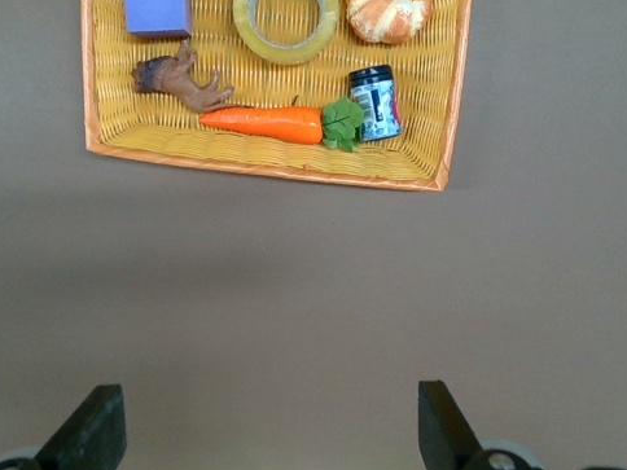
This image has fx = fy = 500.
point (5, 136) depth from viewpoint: 22.4 inches
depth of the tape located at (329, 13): 20.2 inches
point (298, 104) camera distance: 23.0 inches
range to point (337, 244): 24.0 inches
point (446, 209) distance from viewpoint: 24.0 inches
